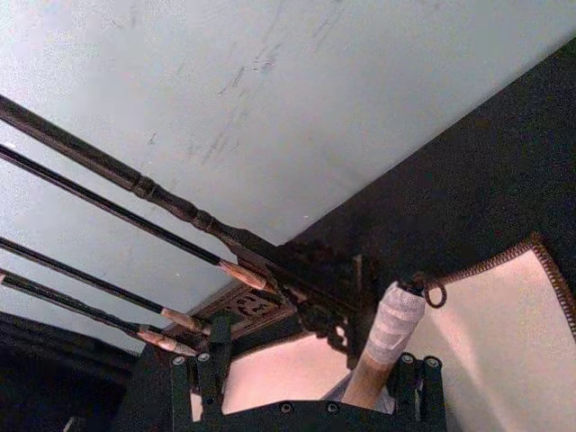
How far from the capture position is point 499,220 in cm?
23.9

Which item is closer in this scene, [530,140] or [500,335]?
[500,335]

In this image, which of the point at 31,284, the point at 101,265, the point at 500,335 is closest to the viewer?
the point at 500,335

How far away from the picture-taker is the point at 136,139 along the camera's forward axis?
40.1 centimetres

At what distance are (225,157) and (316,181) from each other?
0.11m

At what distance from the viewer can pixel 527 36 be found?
10.56 inches

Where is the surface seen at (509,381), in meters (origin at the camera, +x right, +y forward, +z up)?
(0.119, 0.186, -0.087)

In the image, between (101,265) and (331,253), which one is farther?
(101,265)

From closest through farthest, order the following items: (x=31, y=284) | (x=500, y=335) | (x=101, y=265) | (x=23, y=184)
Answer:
1. (x=500, y=335)
2. (x=31, y=284)
3. (x=23, y=184)
4. (x=101, y=265)

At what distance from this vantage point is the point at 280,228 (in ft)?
1.60

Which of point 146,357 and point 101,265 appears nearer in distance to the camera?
point 101,265

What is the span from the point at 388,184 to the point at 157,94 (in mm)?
250

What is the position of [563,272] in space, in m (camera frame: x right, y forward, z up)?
(0.152, 0.192, -0.031)

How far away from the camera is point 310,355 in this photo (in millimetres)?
333

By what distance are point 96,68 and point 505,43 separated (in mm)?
360

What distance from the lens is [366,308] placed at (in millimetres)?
283

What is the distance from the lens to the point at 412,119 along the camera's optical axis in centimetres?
33.5

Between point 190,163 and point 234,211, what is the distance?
0.09 m

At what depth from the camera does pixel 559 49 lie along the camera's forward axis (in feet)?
0.87

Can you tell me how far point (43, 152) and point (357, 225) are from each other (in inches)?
15.51

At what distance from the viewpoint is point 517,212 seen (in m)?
0.23

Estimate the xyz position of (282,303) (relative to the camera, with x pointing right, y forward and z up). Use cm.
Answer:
(-0.3, 30.4, -7.5)

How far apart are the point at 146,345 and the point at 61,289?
0.26 metres
